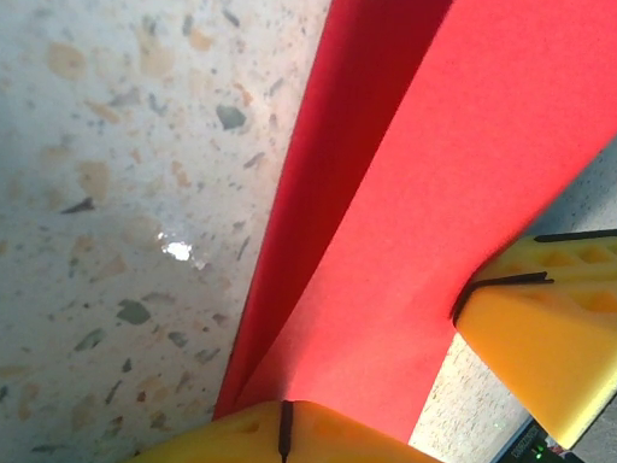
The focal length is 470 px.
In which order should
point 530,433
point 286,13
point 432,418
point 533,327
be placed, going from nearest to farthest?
point 286,13, point 533,327, point 432,418, point 530,433

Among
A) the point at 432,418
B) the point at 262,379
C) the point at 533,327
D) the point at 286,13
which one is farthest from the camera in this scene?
the point at 432,418

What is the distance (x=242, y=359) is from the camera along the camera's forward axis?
7.6 centimetres

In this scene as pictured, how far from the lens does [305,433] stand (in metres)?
0.074

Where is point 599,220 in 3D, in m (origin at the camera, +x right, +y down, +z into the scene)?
(0.147, -0.005, 0.245)

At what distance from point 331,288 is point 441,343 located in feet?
0.234

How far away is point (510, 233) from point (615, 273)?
28 mm

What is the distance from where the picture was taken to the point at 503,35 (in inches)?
3.06

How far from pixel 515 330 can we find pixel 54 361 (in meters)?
0.108

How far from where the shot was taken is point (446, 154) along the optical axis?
0.087 m

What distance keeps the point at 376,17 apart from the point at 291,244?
3.2 cm

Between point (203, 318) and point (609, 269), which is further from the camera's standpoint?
point (609, 269)

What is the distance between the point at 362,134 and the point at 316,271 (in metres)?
0.023

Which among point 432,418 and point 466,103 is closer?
point 466,103

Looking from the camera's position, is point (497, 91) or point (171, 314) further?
point (497, 91)

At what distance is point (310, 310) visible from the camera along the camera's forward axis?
8.1 cm

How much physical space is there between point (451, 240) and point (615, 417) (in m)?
0.058

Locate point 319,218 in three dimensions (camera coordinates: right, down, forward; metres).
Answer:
(0.002, -0.002, 0.071)

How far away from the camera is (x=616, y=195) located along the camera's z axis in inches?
9.75

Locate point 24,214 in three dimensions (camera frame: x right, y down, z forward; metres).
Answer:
(-0.027, -0.002, 0.043)

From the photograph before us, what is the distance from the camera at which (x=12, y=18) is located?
0.036 meters

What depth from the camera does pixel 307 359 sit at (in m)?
0.089

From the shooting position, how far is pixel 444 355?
0.147 metres
